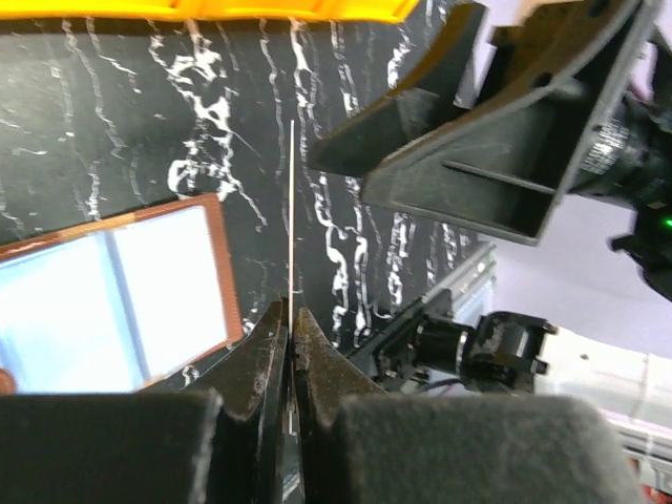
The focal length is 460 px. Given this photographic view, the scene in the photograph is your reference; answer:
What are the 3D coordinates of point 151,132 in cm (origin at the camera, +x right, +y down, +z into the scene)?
(-10.8, -7.0, 25.8)

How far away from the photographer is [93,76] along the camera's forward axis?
0.746 feet

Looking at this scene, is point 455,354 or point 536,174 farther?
point 455,354

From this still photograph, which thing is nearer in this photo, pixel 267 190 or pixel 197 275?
pixel 197 275

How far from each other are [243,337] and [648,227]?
26.7 cm

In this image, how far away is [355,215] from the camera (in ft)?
1.46

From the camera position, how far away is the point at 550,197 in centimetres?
19.4

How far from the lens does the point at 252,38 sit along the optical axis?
31.6cm

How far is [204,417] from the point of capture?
33 millimetres

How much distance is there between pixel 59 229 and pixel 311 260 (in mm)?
213

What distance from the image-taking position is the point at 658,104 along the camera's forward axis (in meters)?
0.24

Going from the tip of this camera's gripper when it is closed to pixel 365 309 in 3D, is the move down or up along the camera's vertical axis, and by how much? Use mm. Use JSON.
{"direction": "down", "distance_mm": 40}

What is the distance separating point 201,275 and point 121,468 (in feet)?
0.86

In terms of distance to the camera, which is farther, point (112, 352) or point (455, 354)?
point (455, 354)

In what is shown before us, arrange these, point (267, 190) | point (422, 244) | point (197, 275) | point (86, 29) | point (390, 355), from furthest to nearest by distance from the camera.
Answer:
point (422, 244) → point (390, 355) → point (267, 190) → point (197, 275) → point (86, 29)

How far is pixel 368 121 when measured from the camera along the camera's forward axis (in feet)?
0.77

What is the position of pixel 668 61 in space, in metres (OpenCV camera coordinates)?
(0.160, -0.092, 0.233)

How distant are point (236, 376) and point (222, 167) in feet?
0.79

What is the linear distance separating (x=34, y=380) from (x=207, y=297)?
0.11m

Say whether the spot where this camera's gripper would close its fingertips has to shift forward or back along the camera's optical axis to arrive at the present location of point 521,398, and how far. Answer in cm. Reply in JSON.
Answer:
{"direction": "back", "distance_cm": 11.4}

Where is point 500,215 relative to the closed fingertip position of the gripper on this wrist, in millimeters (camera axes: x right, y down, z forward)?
(87, -35, 56)

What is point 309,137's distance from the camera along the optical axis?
1.235 ft

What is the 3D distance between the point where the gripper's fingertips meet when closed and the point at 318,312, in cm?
26.3

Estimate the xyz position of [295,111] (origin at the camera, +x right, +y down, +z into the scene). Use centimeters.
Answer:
(-3.3, -11.1, 36.0)

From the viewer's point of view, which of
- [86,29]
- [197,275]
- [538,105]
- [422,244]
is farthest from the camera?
[422,244]

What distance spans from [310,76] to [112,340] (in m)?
0.26

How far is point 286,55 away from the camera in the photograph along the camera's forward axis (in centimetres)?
34.5
